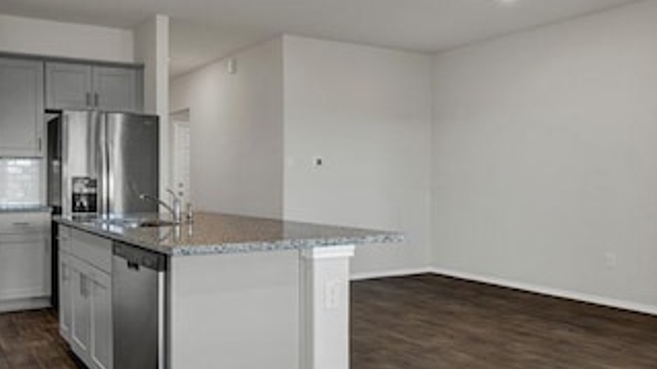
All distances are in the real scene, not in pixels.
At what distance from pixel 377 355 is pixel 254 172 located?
11.0ft

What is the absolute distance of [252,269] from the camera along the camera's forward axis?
2.30m

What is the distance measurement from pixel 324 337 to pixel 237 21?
4.09 m

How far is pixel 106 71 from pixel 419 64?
3858mm

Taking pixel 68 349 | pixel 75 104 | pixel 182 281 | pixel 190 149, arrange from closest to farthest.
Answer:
pixel 182 281, pixel 68 349, pixel 75 104, pixel 190 149

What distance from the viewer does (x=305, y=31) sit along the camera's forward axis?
6.25m

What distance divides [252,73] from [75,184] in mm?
2824

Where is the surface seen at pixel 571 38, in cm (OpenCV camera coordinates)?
(225, -140, 614)

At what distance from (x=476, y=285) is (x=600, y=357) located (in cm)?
260

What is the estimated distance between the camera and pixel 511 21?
6148 millimetres

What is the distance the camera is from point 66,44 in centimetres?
542

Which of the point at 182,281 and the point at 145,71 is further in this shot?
the point at 145,71

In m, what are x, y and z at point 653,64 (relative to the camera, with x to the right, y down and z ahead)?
(2.69, -1.01, 5.58)

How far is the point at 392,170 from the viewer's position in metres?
7.20

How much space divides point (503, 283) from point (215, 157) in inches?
147

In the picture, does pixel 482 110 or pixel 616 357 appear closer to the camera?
pixel 616 357

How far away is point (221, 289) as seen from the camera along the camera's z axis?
2224mm

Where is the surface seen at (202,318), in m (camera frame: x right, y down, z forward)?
(-0.49, 0.52, 2.17)

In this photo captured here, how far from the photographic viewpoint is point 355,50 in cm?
691

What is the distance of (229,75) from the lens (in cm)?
730

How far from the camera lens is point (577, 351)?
4273 mm

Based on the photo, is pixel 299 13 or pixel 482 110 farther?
pixel 482 110

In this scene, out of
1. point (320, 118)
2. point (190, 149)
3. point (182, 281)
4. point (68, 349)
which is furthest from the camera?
point (190, 149)
